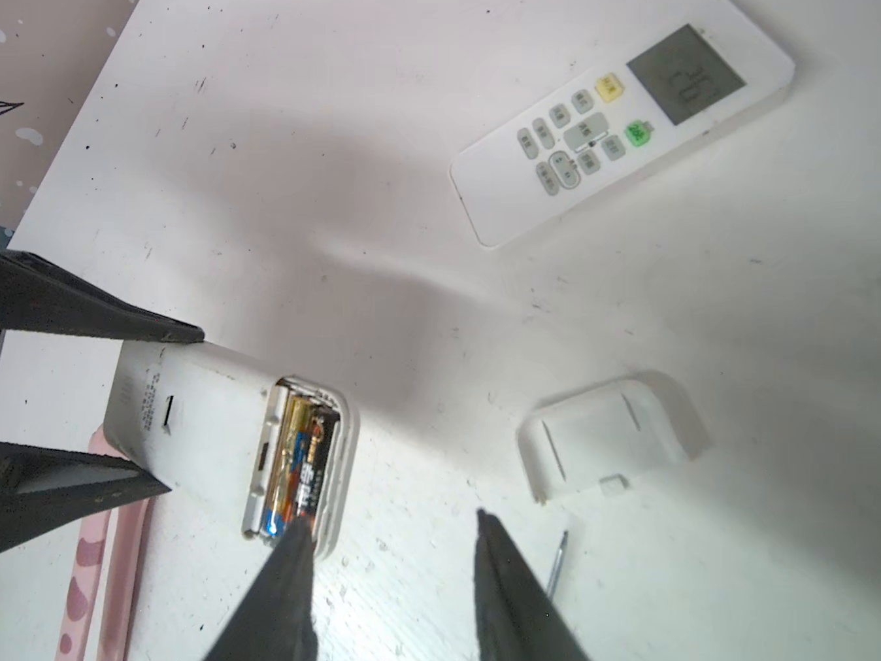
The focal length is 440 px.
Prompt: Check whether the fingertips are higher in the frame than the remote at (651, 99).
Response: No.

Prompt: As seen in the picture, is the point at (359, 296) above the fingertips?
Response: Yes.

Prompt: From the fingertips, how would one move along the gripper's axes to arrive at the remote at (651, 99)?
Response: Move 0.110 metres to the right, 0.069 metres up and 0.134 metres forward.

